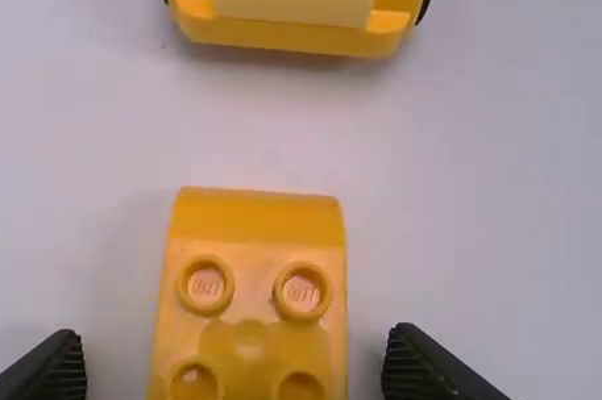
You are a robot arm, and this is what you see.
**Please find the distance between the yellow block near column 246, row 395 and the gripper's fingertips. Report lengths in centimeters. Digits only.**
1.6

